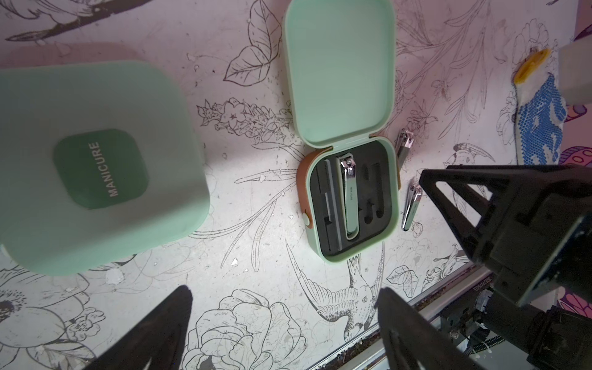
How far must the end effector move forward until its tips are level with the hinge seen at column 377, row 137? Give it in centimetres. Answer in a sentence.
The axial distance from the jaws to the hinge seen at column 377, row 137 is 14.0cm.
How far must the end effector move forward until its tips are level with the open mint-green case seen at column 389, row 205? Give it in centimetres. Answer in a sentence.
The axial distance from the jaws to the open mint-green case seen at column 389, row 205 is 13.3cm.
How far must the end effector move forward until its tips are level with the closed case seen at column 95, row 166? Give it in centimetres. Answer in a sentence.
The axial distance from the jaws to the closed case seen at column 95, row 166 is 4.8cm.
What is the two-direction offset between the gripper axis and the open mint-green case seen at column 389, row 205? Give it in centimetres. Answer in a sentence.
The sideways and vertical offset from the gripper's axis to the open mint-green case seen at column 389, row 205 is 11.5cm to the right and 3.8cm down.
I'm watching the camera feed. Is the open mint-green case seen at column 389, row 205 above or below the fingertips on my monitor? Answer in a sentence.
The open mint-green case seen at column 389, row 205 appears above the fingertips in the frame.
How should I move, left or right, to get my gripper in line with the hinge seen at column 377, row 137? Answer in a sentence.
With respect to the fingers, the hinge seen at column 377, row 137 is located on the right.
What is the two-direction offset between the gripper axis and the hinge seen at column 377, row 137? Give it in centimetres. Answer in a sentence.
The sideways and vertical offset from the gripper's axis to the hinge seen at column 377, row 137 is 9.1cm to the right and 3.2cm up.
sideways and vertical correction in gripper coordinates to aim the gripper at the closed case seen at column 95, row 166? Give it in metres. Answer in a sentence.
The sideways and vertical offset from the gripper's axis to the closed case seen at column 95, row 166 is 0.109m to the left and 0.042m up.
